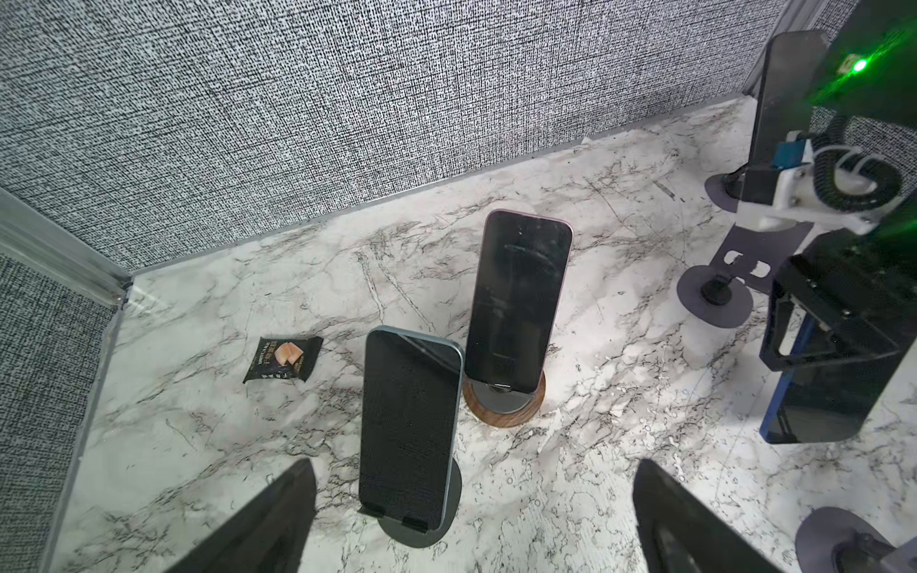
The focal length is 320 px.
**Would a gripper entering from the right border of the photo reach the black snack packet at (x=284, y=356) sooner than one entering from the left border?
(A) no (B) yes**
A

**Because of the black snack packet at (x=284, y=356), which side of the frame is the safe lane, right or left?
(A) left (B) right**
B

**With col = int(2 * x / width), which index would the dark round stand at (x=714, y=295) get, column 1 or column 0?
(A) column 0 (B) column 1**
B

